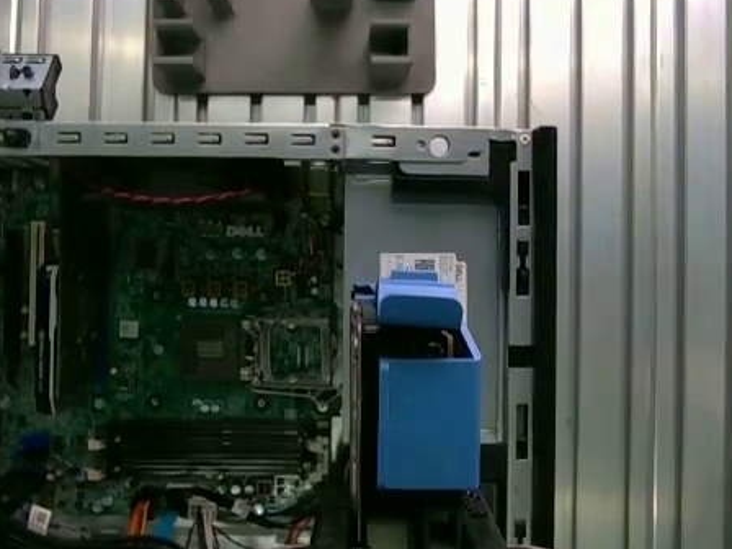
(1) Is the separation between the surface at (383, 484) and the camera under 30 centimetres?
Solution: yep
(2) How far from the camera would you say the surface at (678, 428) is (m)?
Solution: 0.486 metres
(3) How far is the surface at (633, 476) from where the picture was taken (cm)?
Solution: 48.6 centimetres
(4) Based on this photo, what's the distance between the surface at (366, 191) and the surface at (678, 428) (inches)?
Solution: 12.9 inches
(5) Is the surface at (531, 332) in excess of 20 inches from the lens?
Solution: nope
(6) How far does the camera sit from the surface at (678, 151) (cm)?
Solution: 48.0 centimetres
